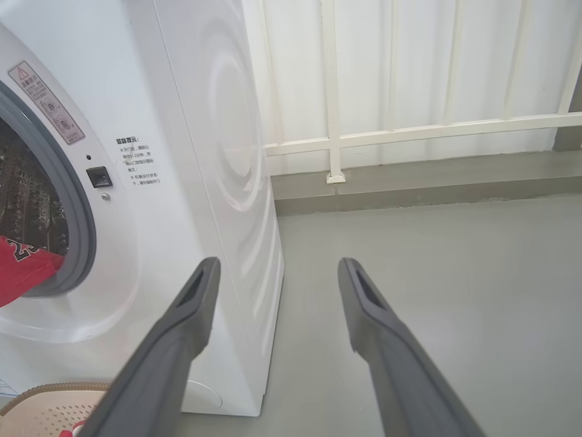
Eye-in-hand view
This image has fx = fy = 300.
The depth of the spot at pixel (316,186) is 125.1 cm.
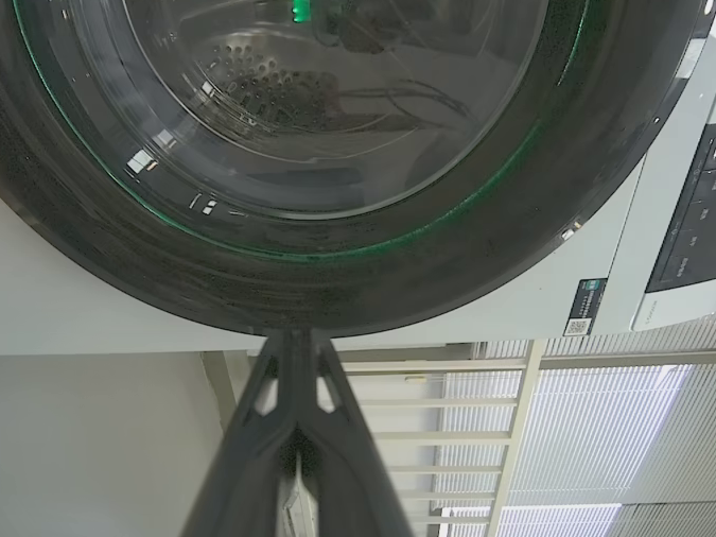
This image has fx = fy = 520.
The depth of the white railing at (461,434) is 185.7 cm.
